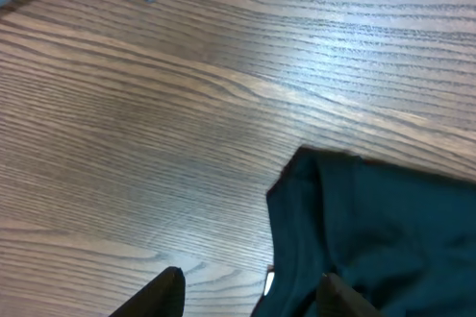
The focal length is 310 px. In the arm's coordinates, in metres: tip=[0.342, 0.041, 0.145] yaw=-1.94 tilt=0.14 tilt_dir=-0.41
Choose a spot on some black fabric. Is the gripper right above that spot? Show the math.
Black fabric: at (440, 244)
Where the gripper would land: (251, 155)
Offset right in the image ~ 0.160 m
Offset up in the image ~ -0.074 m
Image right, in the arm's axes = (cos(yaw), sin(yaw)) = (cos(-1.94), sin(-1.94)) = (-0.361, -0.933)
Image up, in the arm's axes = (-sin(yaw), cos(yaw)) = (0.933, -0.361)
Move = offset right * image right + offset up * image up = 0.160 * (-0.361, -0.933) + (-0.074) * (0.933, -0.361) = (-0.127, -0.123) m
Goal = tip + move = (0.342, 0.041) + (-0.127, -0.123) = (0.215, -0.082) m
Length of the move = sqrt((-0.127)**2 + (-0.123)**2) = 0.177 m
Lined up (within 0.02 m)? 0.177 >= 0.02, so no
